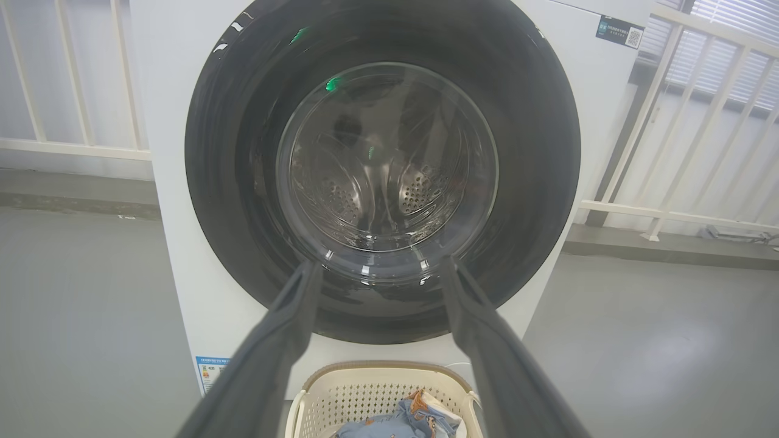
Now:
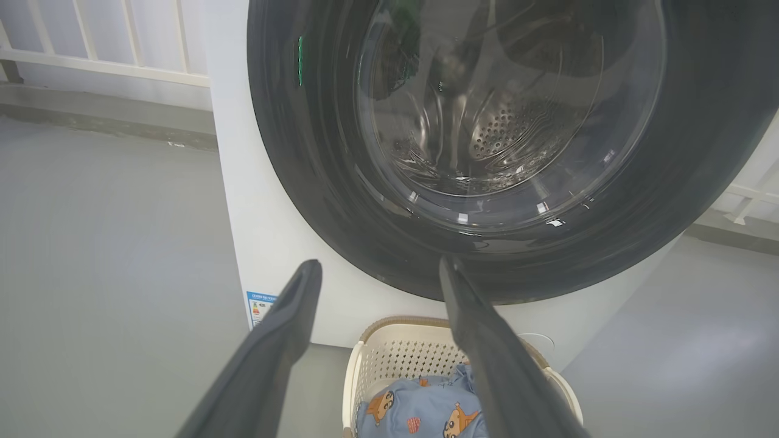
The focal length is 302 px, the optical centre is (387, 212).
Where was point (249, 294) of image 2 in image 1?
[199, 359]
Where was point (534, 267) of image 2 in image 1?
[442, 302]
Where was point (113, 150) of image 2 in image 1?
[59, 228]
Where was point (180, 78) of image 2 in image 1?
[130, 154]
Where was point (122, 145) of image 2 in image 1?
[68, 222]
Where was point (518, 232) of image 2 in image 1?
[427, 275]
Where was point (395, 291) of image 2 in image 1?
[334, 339]
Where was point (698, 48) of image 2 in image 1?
[517, 133]
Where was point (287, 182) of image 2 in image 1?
[226, 254]
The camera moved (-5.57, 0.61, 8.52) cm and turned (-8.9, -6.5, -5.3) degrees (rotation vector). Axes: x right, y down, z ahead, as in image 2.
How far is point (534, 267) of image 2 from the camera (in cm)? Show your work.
Match in image 1: (442, 302)
Lens distortion: small
Corrected for the turn = (442, 302) rotated by (8.9, 6.5, 5.3) degrees = (469, 261)
Parallax in x = 469 - 534 = -65 px
Pixels from centre = 469 - 387 = 82 px
Depth = (focal length · move right - pixels from centre · move ahead) / parallax = (302 · (-5.57) - 82 · 8.52) / (-65) = (-1682.14 - 698.64) / (-65) = -2380.78 / (-65) = 36.6 cm
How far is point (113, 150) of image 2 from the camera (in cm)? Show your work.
Match in image 1: (59, 228)
Lens distortion: too large to triangulate
Depth ≈ 99.7 cm
